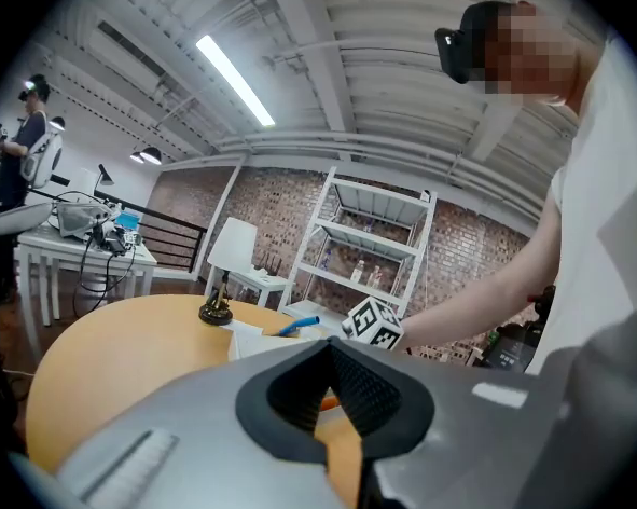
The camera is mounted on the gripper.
- measured depth of the spot at pixel column 344, row 242: 194 cm
- the spot at pixel column 201, row 327 z-depth: 46 cm
- measured depth of the spot at pixel column 420, row 275: 171 cm
- depth at the spot at pixel column 434, row 204: 121 cm
